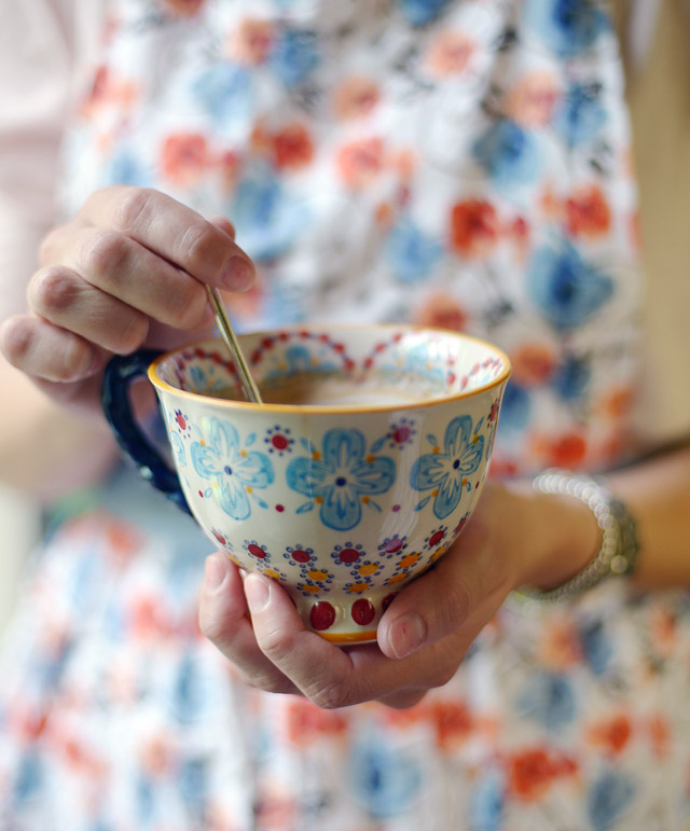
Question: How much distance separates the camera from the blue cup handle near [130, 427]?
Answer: About 34.4 cm.

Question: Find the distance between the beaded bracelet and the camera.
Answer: About 45.7 cm.

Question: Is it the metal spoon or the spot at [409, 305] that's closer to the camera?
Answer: The metal spoon.

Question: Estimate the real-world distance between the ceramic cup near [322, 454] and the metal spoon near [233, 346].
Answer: About 6.2 cm.

